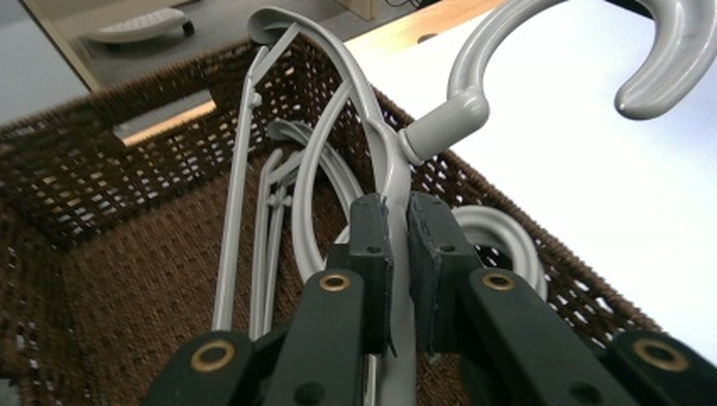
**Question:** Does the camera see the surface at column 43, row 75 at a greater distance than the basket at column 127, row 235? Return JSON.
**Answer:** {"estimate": true}

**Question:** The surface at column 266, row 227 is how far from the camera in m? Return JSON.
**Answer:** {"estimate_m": 0.320}

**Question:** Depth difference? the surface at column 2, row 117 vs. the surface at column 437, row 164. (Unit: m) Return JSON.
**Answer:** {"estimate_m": 0.873}

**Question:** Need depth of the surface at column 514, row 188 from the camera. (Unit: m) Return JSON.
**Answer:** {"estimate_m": 0.346}

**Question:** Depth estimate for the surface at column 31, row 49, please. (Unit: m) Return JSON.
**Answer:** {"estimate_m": 1.042}

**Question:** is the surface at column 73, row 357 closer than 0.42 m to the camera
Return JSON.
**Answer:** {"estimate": true}

